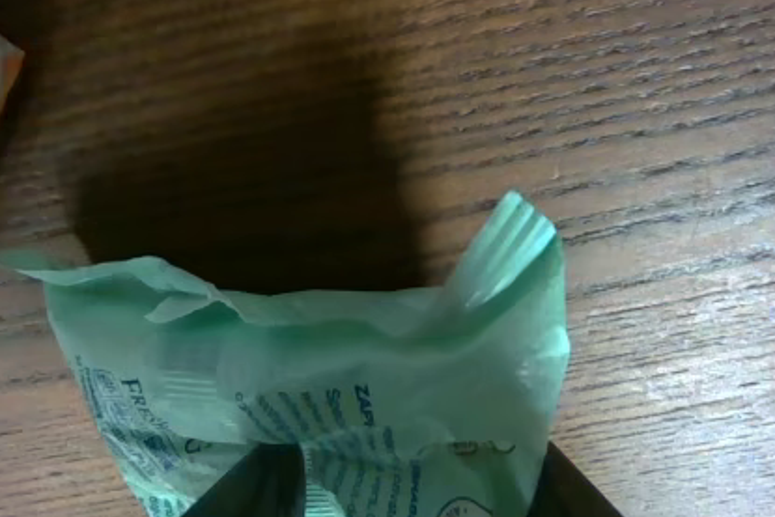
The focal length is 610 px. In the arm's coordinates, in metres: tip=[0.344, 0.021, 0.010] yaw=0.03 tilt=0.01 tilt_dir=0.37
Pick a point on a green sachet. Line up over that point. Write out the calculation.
Green sachet: pixel (402, 377)
Going straight down, the gripper lands at: (389, 474)
Error right in the image: about 0.002 m
Error up in the image: about 0.023 m
Image right, in the arm's axes = (cos(yaw), sin(yaw)) = (cos(0.03), sin(0.03)) = (1.000, 0.030)
Image up, in the arm's axes = (-sin(yaw), cos(yaw)) = (-0.030, 1.000)
Move = error right * image right + error up * image up = 0.002 * (1.000, 0.030) + 0.023 * (-0.030, 1.000) = (0.001, 0.023) m
New position = tip + move = (0.344, 0.021) + (0.001, 0.023) = (0.345, 0.044) m
Length of the move = sqrt(0.001^2 + 0.023^2) = 0.023 m
Lined up before moving (within 0.02 m)? 0.023 >= 0.02, so no
